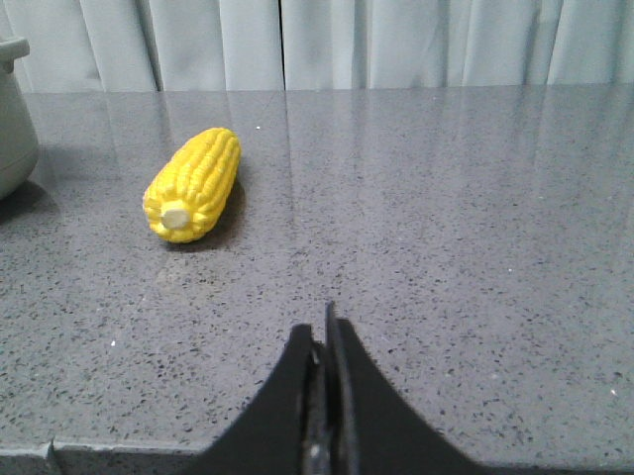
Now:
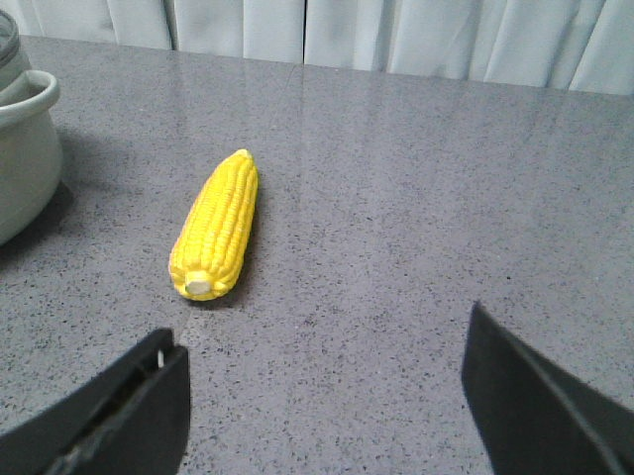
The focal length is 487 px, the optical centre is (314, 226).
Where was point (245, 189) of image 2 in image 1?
[225, 145]
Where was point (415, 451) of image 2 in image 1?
[434, 342]
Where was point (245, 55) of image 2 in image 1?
[227, 88]
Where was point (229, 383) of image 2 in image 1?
[213, 305]
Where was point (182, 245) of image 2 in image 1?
[157, 179]
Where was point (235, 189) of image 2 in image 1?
[214, 142]
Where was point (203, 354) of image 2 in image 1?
[183, 286]
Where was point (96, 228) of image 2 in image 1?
[71, 205]
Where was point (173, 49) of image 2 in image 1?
[158, 91]
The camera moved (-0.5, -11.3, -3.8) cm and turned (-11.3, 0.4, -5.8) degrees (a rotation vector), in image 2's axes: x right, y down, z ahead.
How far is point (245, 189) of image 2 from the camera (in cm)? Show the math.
In image 1: (225, 145)
Lens distortion: small
Without the rotation = (225, 145) rotated by (11.3, -0.4, 5.8) degrees = (231, 32)
Parallax in y = 32 - 189 = -157 px
Pixels from centre = 32 - 226 = -194 px
Depth = (focal length * move down - pixels from centre * move ahead) / parallax = (487 * (-11.3) - (-194) * (-3.8)) / (-157) = (-5503.1 - 737.2) / (-157) = -6240.3 / (-157) = 39.7 cm
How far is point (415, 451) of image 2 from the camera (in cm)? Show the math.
In image 1: (434, 342)
Lens distortion: small
Without the rotation = (434, 342) rotated by (11.3, -0.4, 5.8) degrees = (420, 255)
Parallax in y = 255 - 451 = -196 px
Pixels from centre = 255 - 226 = 29 px
Depth = (focal length * move down - pixels from centre * move ahead) / parallax = (487 * (-11.3) - 29 * (-3.8)) / (-196) = (-5503.1 - (-110.2)) / (-196) = -5392.9 / (-196) = 27.5 cm
